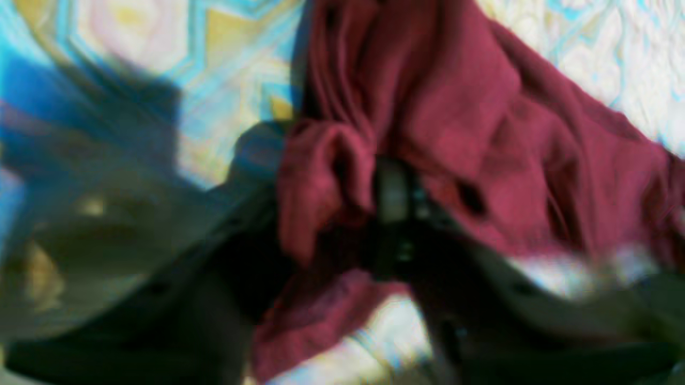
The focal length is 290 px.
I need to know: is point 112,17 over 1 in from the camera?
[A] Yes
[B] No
A
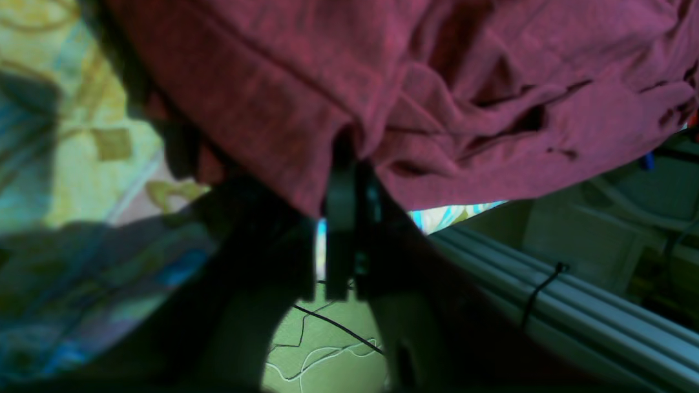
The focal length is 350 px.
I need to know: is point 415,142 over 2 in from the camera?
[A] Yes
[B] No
A
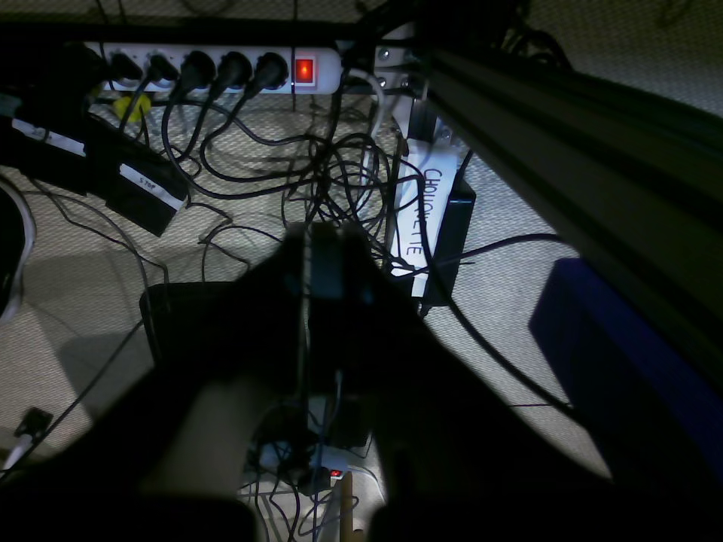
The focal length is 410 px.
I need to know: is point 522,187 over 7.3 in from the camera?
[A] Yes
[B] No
A
